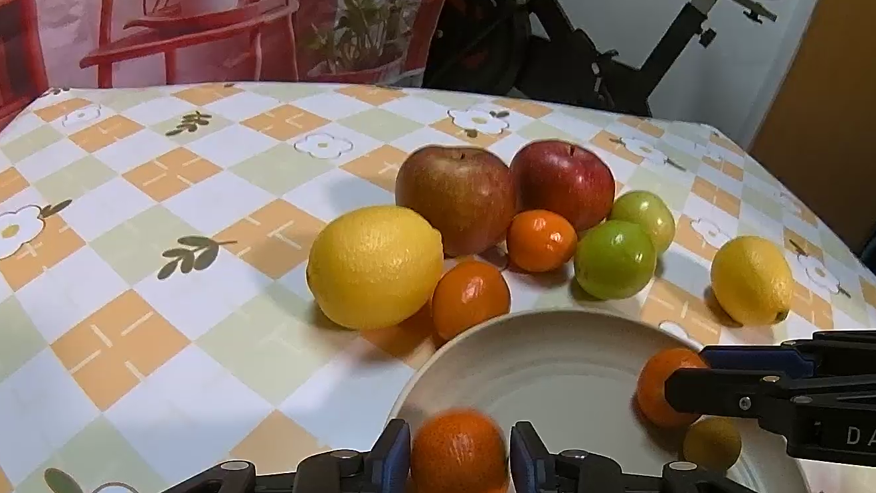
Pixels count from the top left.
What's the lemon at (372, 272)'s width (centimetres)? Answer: 6 cm
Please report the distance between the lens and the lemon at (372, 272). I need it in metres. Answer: 0.20 m
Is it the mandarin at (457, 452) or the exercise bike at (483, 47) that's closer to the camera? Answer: the mandarin
